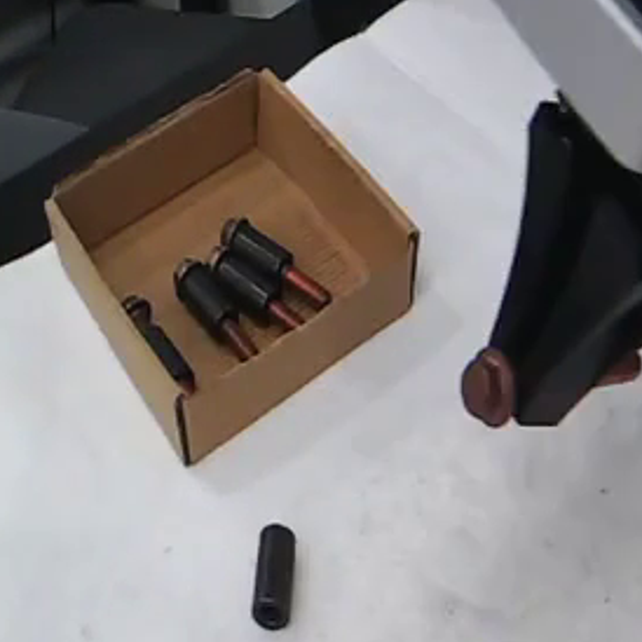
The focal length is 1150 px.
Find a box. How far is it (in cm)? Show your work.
Position in the image: (296, 373)
Edge pixels: (105, 337), (369, 171)
Apparent span = √((369 − 105)² + (337 − 171)²) = 312 px
True span ≈ 15.1 cm
Distance from the camera = focal length × true span ÷ apparent span = 1150 × 15.1 ÷ 312 = 55.7 cm
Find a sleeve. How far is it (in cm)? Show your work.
Position in the image: (277, 575)
Edge pixels: (269, 629), (279, 527)
Apparent span = √((279 − 269)² + (629 − 527)²) = 102 px
True span ≈ 4.3 cm
Distance from the camera = focal length × true span ÷ apparent span = 1150 × 4.3 ÷ 102 = 48.5 cm
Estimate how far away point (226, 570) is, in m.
0.49
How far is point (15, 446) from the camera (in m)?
0.55
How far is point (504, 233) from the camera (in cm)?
59.1
